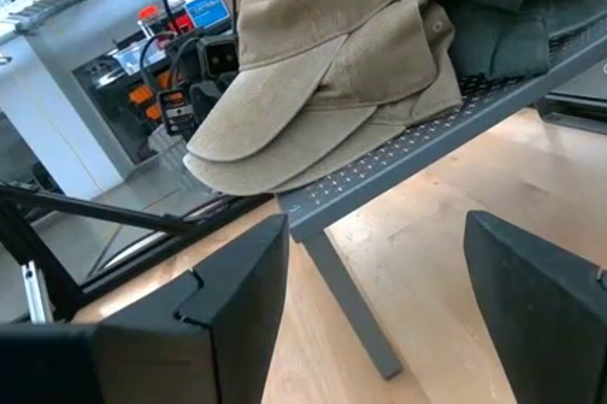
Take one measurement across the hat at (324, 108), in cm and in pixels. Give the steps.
Real size ≈ 20.6 cm
Edges: (215, 189), (447, 18)
Apparent size = sqrt((447 - 215)^2 + (189 - 18)^2) = 288 px
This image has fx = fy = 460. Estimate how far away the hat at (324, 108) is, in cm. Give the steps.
Distance from the camera = focal length * real size / apparent size = 460 * 20.6 / 288 = 32.9 cm
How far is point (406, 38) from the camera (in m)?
0.309
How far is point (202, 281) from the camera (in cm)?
6.9
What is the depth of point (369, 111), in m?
0.328
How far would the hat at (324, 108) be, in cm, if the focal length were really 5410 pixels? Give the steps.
Distance from the camera = focal length * real size / apparent size = 5410 * 20.6 / 288 = 387.0 cm
